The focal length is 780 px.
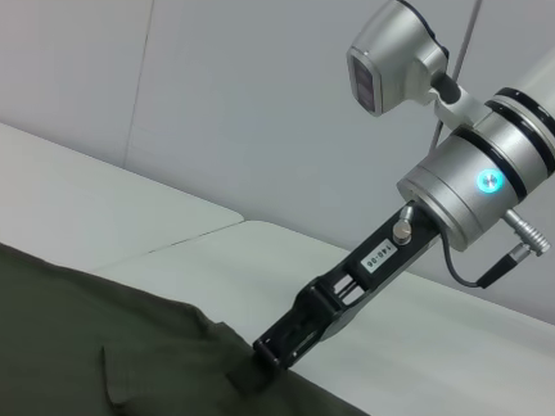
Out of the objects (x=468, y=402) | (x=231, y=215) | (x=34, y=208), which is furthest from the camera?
(x=231, y=215)

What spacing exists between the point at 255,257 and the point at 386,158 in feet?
0.623

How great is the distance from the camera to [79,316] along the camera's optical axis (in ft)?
1.829

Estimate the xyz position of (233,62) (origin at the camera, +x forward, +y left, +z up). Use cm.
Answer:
(91.5, 5.2, 17.0)

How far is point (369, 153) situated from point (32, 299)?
0.434m

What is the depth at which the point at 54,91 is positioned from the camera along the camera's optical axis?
1019mm

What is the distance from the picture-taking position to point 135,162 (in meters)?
0.990

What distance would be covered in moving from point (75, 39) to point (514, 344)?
0.639 m

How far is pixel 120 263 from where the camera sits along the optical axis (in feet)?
2.244

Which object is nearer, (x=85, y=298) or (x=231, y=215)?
(x=85, y=298)

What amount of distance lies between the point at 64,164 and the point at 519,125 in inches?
24.28

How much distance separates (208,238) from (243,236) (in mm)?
48

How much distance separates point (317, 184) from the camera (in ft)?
2.950

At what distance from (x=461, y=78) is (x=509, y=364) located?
299mm

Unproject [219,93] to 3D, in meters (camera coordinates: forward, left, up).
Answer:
(0.928, 0.069, 0.136)

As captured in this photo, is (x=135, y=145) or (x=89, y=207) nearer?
(x=89, y=207)

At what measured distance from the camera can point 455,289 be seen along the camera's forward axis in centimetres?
85.2

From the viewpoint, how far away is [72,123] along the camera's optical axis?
101.6 cm

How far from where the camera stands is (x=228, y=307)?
0.649 meters

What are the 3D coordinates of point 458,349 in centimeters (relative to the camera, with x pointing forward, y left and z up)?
(68.3, -15.5, -12.2)

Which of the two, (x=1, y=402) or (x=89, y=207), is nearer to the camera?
(x=1, y=402)

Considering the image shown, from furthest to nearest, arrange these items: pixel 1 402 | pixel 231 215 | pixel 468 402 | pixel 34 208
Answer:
1. pixel 231 215
2. pixel 34 208
3. pixel 468 402
4. pixel 1 402

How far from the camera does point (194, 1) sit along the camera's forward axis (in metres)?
0.921
